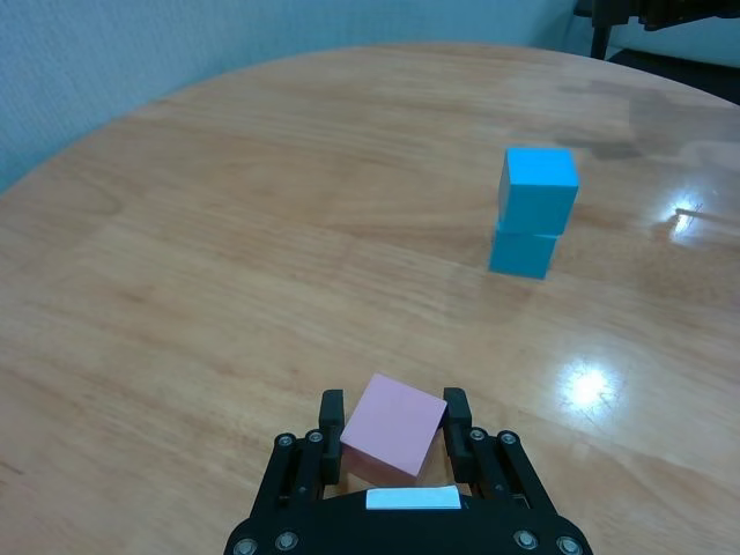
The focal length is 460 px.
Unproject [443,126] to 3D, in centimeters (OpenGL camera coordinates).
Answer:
(6.2, 12.2, -35.5)

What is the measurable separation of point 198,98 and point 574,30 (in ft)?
3.803

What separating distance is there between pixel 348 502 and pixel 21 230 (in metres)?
0.315

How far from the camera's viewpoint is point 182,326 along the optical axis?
238 mm

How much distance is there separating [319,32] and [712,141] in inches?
16.95

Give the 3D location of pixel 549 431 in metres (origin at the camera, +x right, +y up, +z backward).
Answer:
(0.077, -0.062, -0.187)

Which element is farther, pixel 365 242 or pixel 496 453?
pixel 365 242

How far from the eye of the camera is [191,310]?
24.6 centimetres

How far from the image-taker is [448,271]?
252mm

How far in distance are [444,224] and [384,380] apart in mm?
133

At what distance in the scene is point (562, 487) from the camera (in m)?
0.172

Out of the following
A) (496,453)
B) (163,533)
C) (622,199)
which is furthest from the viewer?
(622,199)

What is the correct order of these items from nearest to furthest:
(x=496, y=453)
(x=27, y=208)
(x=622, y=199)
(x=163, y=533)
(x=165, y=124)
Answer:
1. (x=496, y=453)
2. (x=163, y=533)
3. (x=622, y=199)
4. (x=27, y=208)
5. (x=165, y=124)

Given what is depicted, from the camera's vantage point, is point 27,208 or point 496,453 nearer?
point 496,453

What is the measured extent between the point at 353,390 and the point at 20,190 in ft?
1.016

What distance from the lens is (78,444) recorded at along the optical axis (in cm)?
19.7

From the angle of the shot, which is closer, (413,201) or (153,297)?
(153,297)

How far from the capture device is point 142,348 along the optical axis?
0.230 metres

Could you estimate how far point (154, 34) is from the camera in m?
0.401

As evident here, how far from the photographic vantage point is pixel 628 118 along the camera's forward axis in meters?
0.345

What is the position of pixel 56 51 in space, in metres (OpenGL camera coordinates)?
(-0.241, 0.180, -0.351)

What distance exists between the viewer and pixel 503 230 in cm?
22.5

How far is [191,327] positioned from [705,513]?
235mm
